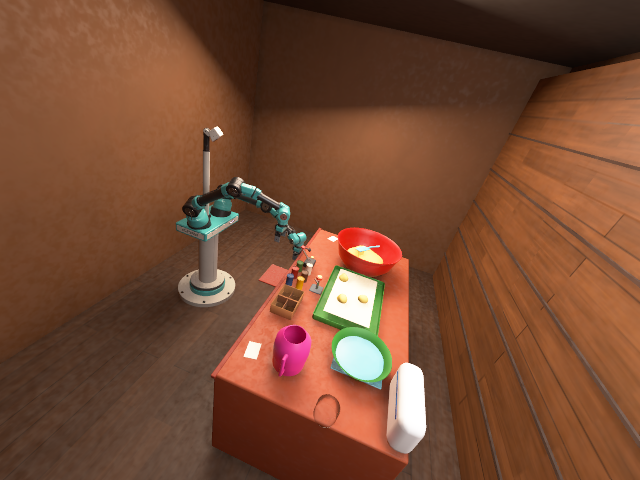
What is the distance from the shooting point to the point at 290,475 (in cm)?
151.7

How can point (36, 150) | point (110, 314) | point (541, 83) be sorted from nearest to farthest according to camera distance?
point (36, 150) → point (110, 314) → point (541, 83)

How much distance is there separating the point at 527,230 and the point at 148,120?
10.280 feet

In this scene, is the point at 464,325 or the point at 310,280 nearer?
the point at 310,280

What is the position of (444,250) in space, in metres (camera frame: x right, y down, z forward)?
(1.757, 0.148, 3.787)

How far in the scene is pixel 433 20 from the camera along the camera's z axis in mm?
2303

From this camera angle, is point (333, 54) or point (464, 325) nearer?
point (464, 325)

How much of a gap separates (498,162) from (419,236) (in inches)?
50.60

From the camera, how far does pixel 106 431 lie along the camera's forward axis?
1.606 m

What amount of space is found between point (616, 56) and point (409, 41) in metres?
1.722

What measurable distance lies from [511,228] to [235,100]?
10.584 feet

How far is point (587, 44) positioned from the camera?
196.6cm

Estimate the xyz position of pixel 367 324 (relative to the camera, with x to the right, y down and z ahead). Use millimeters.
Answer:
(304, 541, 1719)

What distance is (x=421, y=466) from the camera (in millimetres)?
1814

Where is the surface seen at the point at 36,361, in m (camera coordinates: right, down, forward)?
(-1.947, 0.834, 1.843)

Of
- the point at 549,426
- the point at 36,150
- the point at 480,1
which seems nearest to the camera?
the point at 549,426

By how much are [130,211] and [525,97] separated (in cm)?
405.4

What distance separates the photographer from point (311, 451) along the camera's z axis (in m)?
1.338

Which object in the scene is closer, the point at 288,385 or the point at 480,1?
the point at 288,385

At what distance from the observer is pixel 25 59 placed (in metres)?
1.421

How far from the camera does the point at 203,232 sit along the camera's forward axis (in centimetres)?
214.7

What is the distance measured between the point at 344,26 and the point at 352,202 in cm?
205.3

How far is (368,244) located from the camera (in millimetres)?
2572
